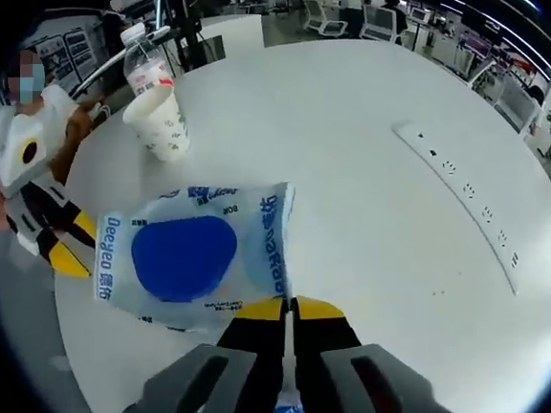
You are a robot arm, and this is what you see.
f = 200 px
From the viewpoint of this photo, the spot at x=266, y=214 is 16.6 cm away.
Checking the spot at x=186, y=280 against the spot at x=154, y=137, the farther from the camera turns out to be the spot at x=154, y=137.
The straight-line distance between the spot at x=186, y=280 and the spot at x=263, y=56 is 49.9 cm.
